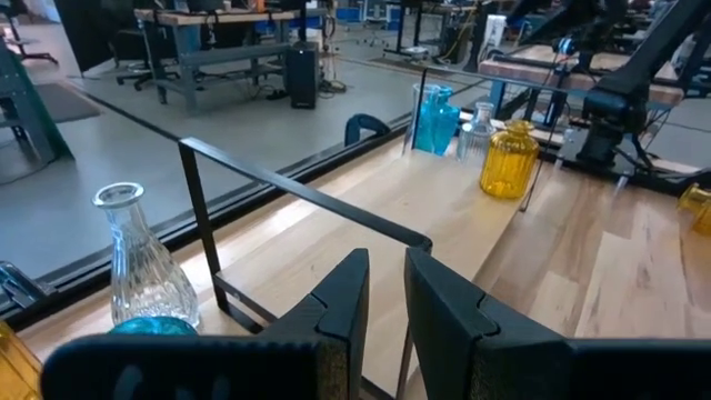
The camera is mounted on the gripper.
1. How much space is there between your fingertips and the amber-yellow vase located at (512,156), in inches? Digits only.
15.3
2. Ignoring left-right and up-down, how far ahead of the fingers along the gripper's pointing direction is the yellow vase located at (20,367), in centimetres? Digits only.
8.5
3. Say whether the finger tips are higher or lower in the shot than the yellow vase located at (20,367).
Higher.
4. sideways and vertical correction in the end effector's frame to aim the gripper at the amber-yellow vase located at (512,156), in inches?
right 7.1, down 1.6
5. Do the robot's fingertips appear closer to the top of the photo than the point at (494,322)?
Yes.
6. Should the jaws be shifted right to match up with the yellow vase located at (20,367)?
No.
